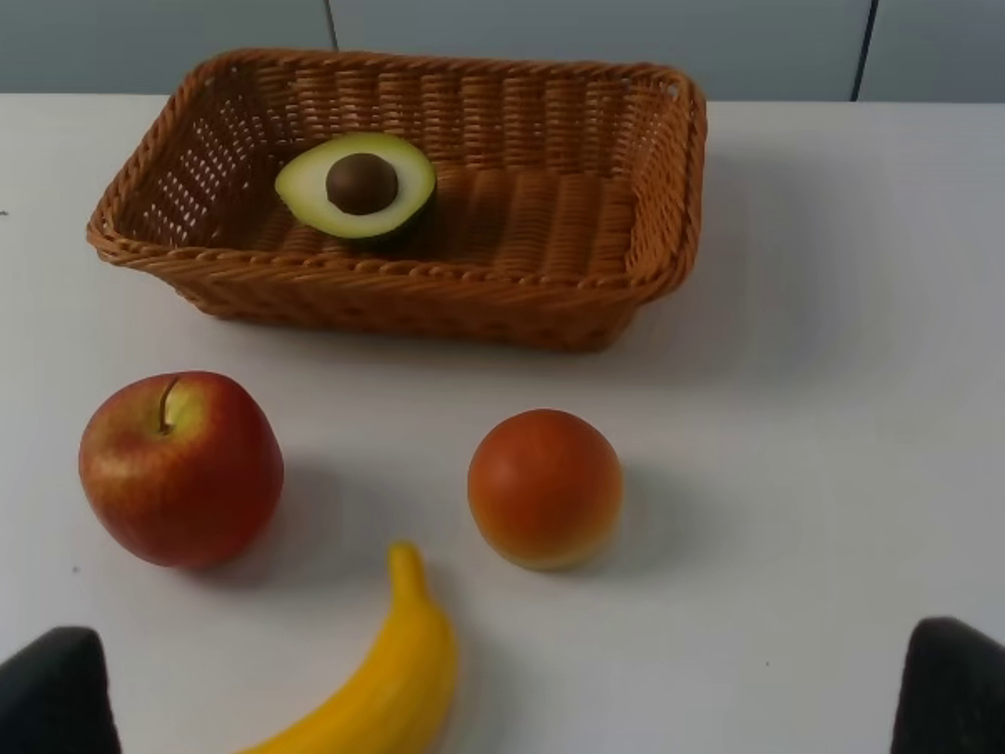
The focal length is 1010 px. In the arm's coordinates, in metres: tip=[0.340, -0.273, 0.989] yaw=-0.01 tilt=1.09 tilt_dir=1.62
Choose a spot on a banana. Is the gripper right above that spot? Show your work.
Banana: pixel (339, 709)
Where the gripper would land: below the picture
Offset right in the picture ≈ -0.067 m
Offset up in the picture ≈ 0.089 m
Picture right, in the arm's axes = (cos(yaw), sin(yaw)) = (cos(-0.01), sin(-0.01)) = (1.000, -0.010)
Picture up, in the arm's axes = (-sin(yaw), cos(yaw)) = (0.010, 1.000)
Move = offset right × picture right + offset up × picture up = -0.067 × (1.000, -0.010) + 0.089 × (0.010, 1.000) = (-0.066, 0.090) m
Target = tip + move = (0.340, -0.273) + (-0.066, 0.090) = (0.274, -0.183) m
Distance to move = √((-0.066)² + 0.090²) = 0.112 m
Lined up (within 0.02 m)? 0.112 ≥ 0.02, so no
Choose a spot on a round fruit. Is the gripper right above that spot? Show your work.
Round fruit: pixel (546, 487)
Where the gripper would land: below the picture
Offset right in the picture ≈ 0.011 m
Offset up in the picture ≈ 0.173 m
Picture right, in the arm's axes = (cos(yaw), sin(yaw)) = (cos(-0.01), sin(-0.01)) = (1.000, -0.010)
Picture up, in the arm's axes = (-sin(yaw), cos(yaw)) = (0.010, 1.000)
Move = offset right × picture right + offset up × picture up = 0.011 × (1.000, -0.010) + 0.173 × (0.010, 1.000) = (0.013, 0.173) m
Target = tip + move = (0.340, -0.273) + (0.013, 0.173) = (0.353, -0.100) m
Distance to move = √(0.013² + 0.173²) = 0.173 m
Lined up (within 0.02 m)? 0.173 ≥ 0.02, so no
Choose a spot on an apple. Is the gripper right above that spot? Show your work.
Apple: pixel (181, 467)
Where the gripper would land: below the picture
Offset right in the picture ≈ -0.129 m
Offset up in the picture ≈ 0.177 m
Picture right, in the arm's axes = (cos(yaw), sin(yaw)) = (cos(-0.01), sin(-0.01)) = (1.000, -0.010)
Picture up, in the arm's axes = (-sin(yaw), cos(yaw)) = (0.010, 1.000)
Move = offset right × picture right + offset up × picture up = -0.129 × (1.000, -0.010) + 0.177 × (0.010, 1.000) = (-0.127, 0.178) m
Target = tip + move = (0.340, -0.273) + (-0.127, 0.178) = (0.213, -0.095) m
Distance to move = √((-0.127)² + 0.178²) = 0.219 m
Lined up (within 0.02 m)? 0.219 ≥ 0.02, so no
